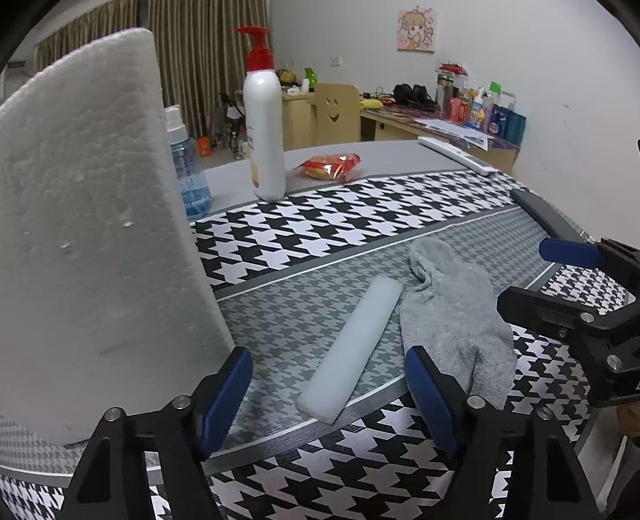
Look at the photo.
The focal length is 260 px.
Q: Quick one: depth of the foam strip (centimeters)? Digits only.
A: 13
Q: Could you check which is nearer to the camera, the point at x=364, y=81 or the point at x=340, y=291?
A: point at x=340, y=291
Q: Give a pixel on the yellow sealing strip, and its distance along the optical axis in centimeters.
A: not in this picture
Q: Camera distance of the point at x=138, y=407 (centimeters)? Digits only.
A: 9
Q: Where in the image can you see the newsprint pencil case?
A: not in this picture
